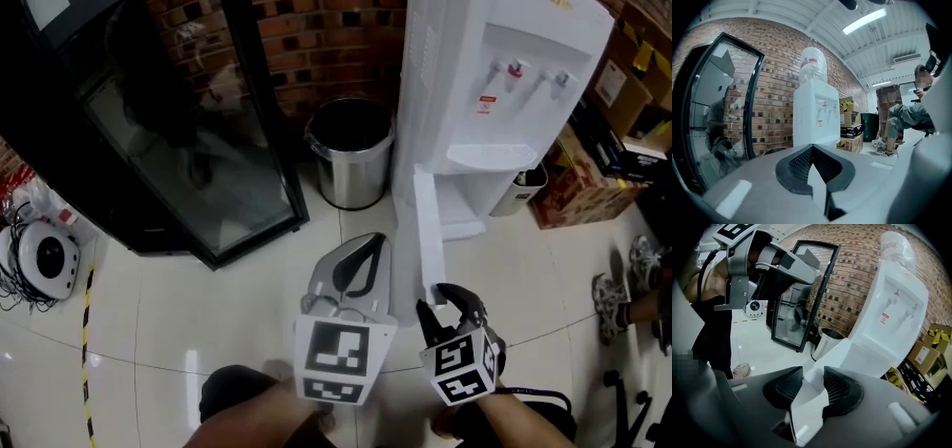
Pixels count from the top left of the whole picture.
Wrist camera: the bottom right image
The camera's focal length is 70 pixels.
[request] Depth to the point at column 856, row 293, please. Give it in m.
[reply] 0.506 m
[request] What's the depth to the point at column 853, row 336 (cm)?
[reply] 26.7 cm
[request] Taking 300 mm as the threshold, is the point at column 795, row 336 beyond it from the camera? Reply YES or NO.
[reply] YES
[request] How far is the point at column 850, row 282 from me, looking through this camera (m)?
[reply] 0.504 m
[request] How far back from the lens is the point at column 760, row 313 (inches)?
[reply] 43.5 in
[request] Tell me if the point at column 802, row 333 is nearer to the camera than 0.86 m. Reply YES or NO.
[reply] YES
